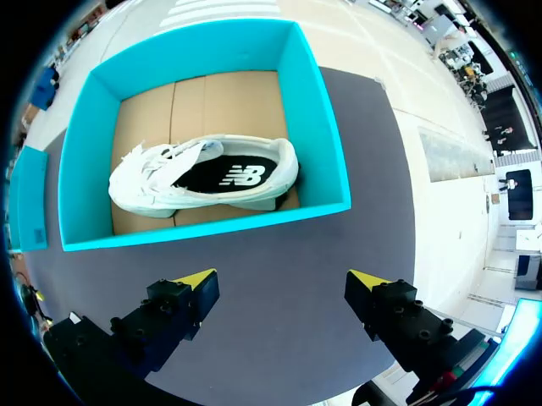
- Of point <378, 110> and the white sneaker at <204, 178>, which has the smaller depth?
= white sneaker at <204, 178>
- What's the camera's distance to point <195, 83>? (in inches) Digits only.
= 10.0
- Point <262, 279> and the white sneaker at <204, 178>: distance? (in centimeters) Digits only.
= 18.4
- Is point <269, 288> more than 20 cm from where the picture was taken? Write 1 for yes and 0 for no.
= 1
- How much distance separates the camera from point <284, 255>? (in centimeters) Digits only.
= 29.0
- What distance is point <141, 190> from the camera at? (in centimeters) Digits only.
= 15.8
